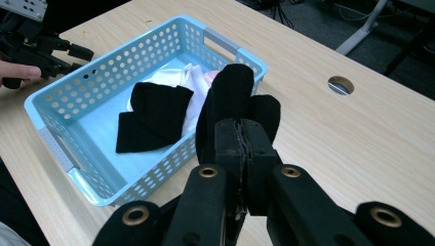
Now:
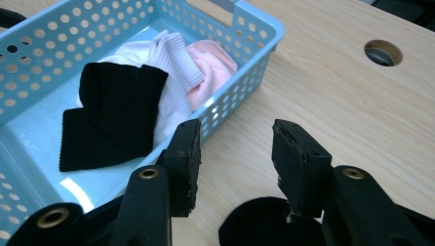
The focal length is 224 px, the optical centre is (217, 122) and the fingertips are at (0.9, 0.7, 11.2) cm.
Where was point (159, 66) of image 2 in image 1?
[187, 87]
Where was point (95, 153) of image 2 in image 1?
[140, 141]
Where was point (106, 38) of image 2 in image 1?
[147, 66]
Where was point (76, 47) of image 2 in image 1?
[128, 71]
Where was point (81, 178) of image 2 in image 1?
[129, 158]
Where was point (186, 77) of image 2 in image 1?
[202, 94]
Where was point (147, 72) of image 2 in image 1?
[180, 91]
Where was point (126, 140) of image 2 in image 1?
[163, 133]
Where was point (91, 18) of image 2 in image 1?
[141, 53]
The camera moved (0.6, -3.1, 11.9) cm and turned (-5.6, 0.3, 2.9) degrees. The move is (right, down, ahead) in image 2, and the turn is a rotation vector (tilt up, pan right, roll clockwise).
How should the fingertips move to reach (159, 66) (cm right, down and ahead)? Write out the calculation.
Same point in image 1: (187, 87)
Lens distortion: small
Corrected for the turn = (187, 87) rotated by (5.6, -0.3, -2.9) degrees = (183, 66)
Shift in x = 183 - 159 = 24 px
Pixels from centre = 183 - 217 = -34 px
Depth = (focal length · move right - pixels from centre · move ahead) / shift = (224 · 0.6 - (-34) · 11.9) / 24 = (134.4 - (-404.6)) / 24 = 539 / 24 = 22.5 cm
Right of the camera = (x - centre x) · depth / focal length = (159 - 217) · 22.5 / 224 = -5.8 cm
Down from the camera = (y - centre y) · depth / focal length = (66 - 122) · 22.5 / 224 = -5.6 cm
From the fingertips = (right, down, depth) - fingertips = (-5.8, -5.6, 22.5) - (0.9, 0.7, 11.2) = (-6.7, -6.3, 11.3) cm
Between the fingers? no
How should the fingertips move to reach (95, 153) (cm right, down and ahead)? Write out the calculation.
Same point in image 1: (140, 141)
Lens distortion: small
Corrected for the turn = (140, 141) rotated by (5.6, -0.3, -2.9) degrees = (140, 123)
Shift in x = 140 - 95 = 45 px
Pixels from centre = 140 - 217 = -77 px
Depth = (focal length · move right - pixels from centre · move ahead) / shift = (224 · 0.6 - (-77) · 11.9) / 45 = (134.4 - (-916.3)) / 45 = 1050.7 / 45 = 23.3 cm
Right of the camera = (x - centre x) · depth / focal length = (95 - 217) · 23.3 / 224 = -12.7 cm
Down from the camera = (y - centre y) · depth / focal length = (153 - 122) · 23.3 / 224 = 3.2 cm
From the fingertips = (right, down, depth) - fingertips = (-12.7, 3.2, 23.3) - (0.9, 0.7, 11.2) = (-13.6, 2.5, 12.1) cm
Between the fingers? no
